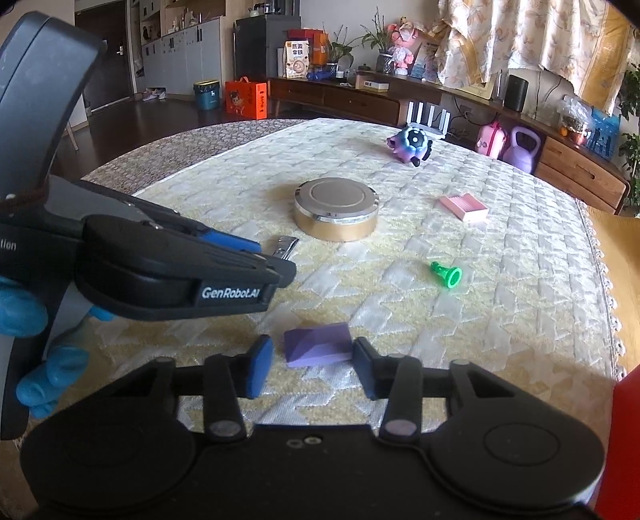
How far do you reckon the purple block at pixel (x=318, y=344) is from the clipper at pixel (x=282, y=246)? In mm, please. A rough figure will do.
98 millimeters
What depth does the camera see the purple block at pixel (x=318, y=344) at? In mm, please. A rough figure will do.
154 millimeters
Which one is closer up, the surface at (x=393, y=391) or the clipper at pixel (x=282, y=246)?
the surface at (x=393, y=391)
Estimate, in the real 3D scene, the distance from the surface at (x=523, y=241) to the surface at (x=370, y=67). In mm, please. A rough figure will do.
1991 millimeters
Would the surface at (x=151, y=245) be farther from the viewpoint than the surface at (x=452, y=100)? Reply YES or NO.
NO
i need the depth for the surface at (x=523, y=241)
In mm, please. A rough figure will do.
263 millimeters
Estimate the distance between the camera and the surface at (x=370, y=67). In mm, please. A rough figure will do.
1684 millimeters
